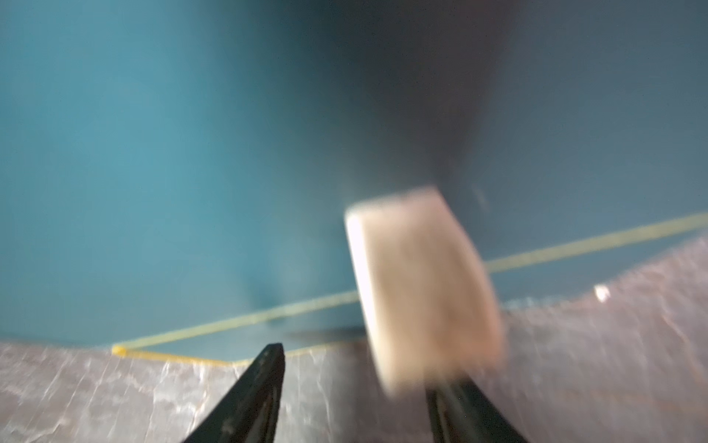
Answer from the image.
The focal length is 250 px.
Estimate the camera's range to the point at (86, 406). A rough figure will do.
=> 14 cm
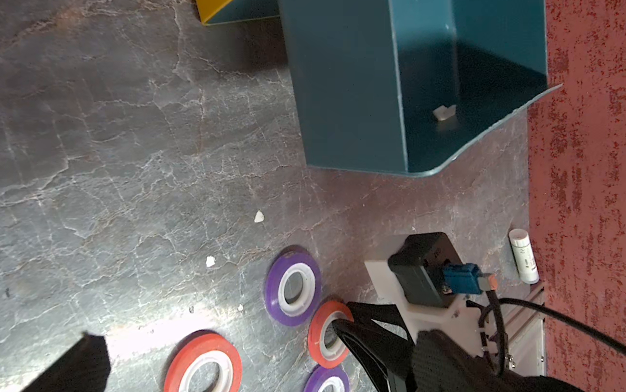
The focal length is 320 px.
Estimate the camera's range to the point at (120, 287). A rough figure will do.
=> 18 cm
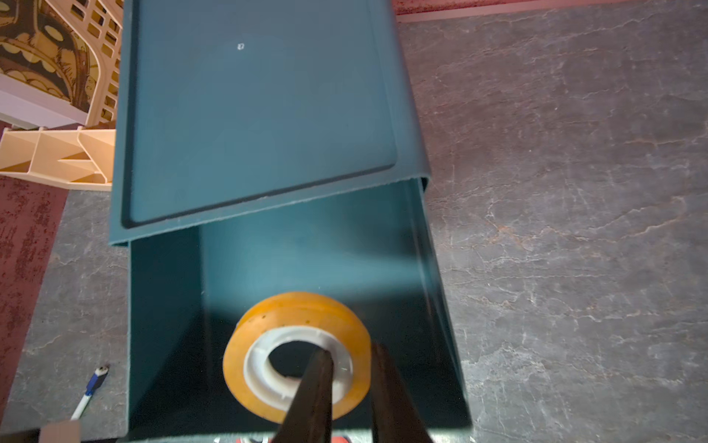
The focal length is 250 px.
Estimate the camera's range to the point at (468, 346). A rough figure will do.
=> 30 cm
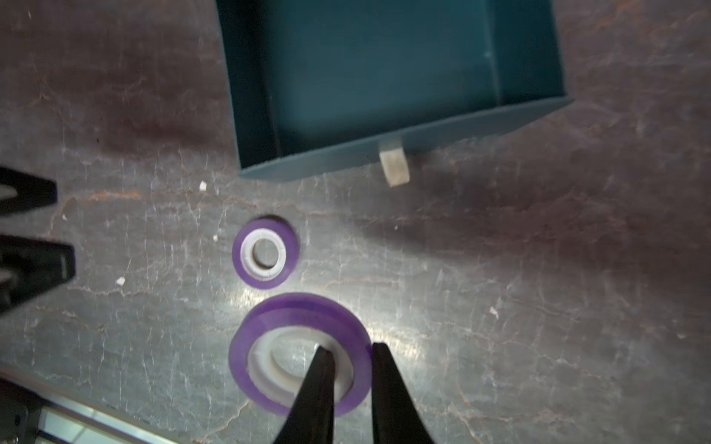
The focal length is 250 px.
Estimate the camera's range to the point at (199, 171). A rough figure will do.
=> 22 cm
